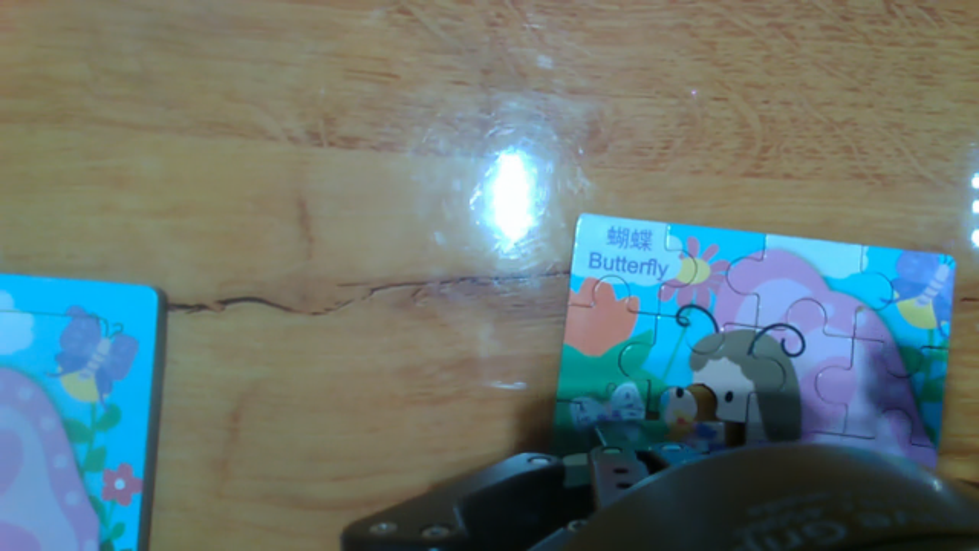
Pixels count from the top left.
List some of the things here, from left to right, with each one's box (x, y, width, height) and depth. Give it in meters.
butterfly jigsaw puzzle: [0, 276, 165, 275]; 0.224 m
butterfly jigsaw puzzle: [554, 214, 402, 253]; 0.216 m

